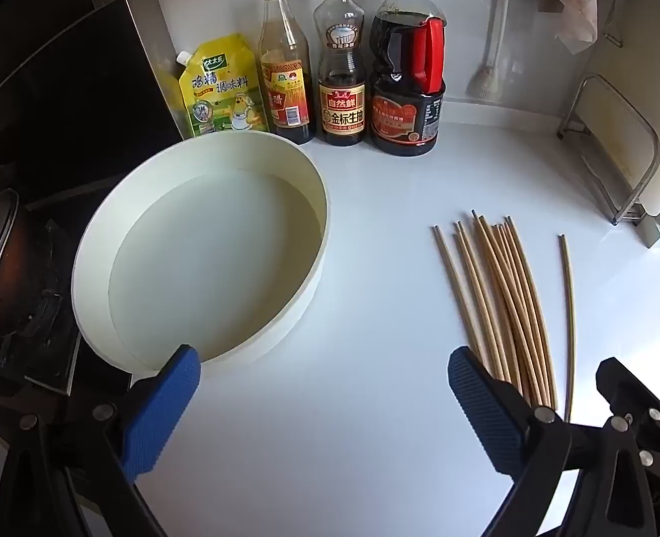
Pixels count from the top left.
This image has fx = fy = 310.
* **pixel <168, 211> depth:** 354 millimetres.
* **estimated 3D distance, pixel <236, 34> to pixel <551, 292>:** 533 millimetres.
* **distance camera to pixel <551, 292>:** 291 millimetres.
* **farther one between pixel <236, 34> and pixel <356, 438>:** Pixel <236, 34>.
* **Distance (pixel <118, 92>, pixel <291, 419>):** 465 millimetres.
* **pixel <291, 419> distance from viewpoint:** 249 millimetres.
